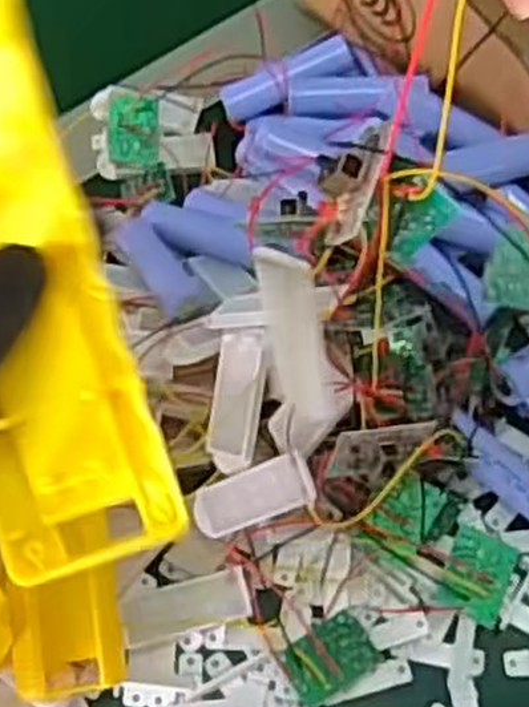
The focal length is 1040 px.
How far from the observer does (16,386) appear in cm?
23.8

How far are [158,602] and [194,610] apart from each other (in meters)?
0.015

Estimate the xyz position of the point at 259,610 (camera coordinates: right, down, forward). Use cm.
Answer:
(-0.2, 10.3, 41.4)

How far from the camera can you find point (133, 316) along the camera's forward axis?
0.449 metres

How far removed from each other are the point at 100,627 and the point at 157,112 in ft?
0.838

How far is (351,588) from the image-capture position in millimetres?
419

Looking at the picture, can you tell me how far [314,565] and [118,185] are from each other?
21.3 centimetres

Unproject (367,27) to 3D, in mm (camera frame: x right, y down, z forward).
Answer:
(49, -158, 502)

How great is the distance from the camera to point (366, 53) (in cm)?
51.4

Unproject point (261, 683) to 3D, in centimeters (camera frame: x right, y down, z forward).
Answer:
(-0.2, 12.9, 40.8)

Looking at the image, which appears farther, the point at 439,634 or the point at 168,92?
the point at 168,92

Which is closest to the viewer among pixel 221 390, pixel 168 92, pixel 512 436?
pixel 221 390

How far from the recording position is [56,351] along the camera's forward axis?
0.240 metres

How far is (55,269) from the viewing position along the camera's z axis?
234mm

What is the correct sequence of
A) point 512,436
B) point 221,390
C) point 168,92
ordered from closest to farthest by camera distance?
1. point 221,390
2. point 512,436
3. point 168,92

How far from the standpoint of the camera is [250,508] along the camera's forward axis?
0.398 metres

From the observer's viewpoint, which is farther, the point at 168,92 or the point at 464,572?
the point at 168,92

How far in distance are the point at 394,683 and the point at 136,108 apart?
0.957 feet

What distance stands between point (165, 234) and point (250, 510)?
5.33 inches

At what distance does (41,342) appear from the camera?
0.239 meters

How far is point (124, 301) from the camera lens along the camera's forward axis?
0.444 m
